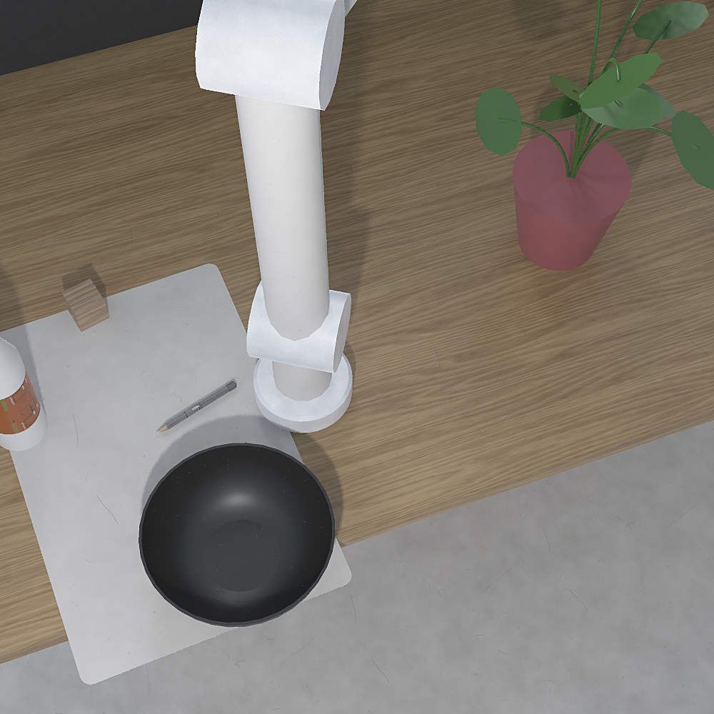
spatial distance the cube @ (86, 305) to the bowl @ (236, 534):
0.32m
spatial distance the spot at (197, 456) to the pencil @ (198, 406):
0.11m
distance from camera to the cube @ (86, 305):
1.45m
